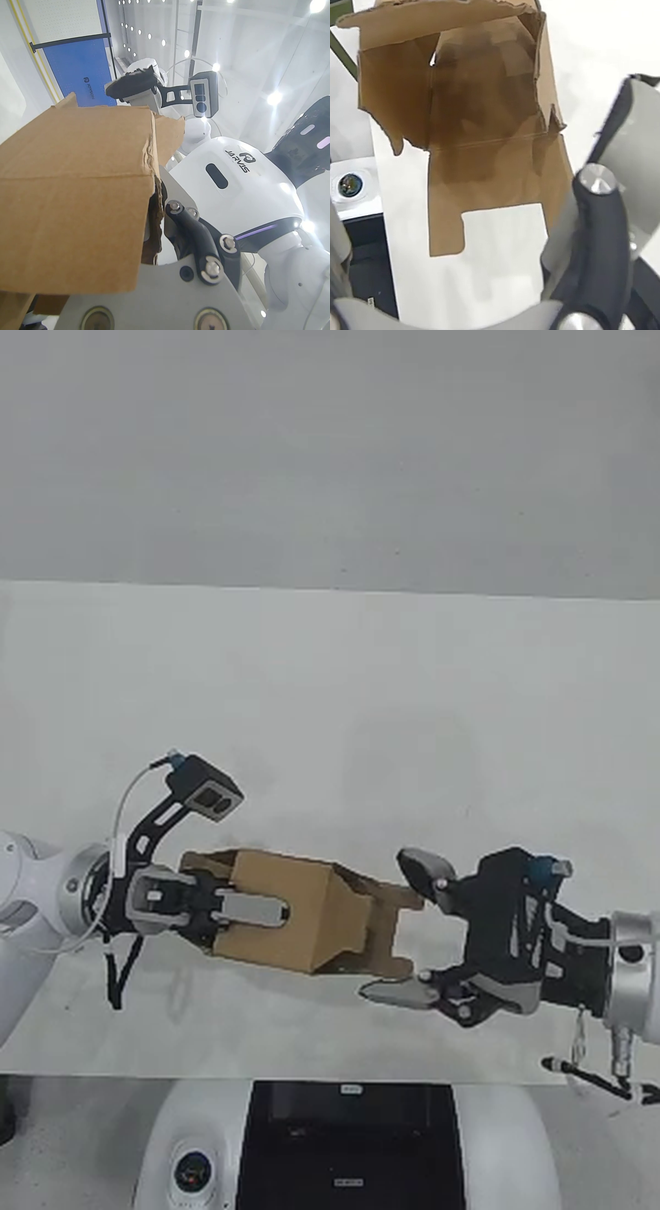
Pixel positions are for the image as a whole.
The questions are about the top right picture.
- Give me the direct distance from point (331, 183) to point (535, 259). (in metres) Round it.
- roughly 0.47 m
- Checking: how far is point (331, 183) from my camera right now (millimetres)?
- roughly 687 mm
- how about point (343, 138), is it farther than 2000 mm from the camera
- no
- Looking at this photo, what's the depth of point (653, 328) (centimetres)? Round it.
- roughly 8 cm
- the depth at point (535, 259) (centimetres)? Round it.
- roughly 39 cm
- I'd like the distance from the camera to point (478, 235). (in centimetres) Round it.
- roughly 40 cm
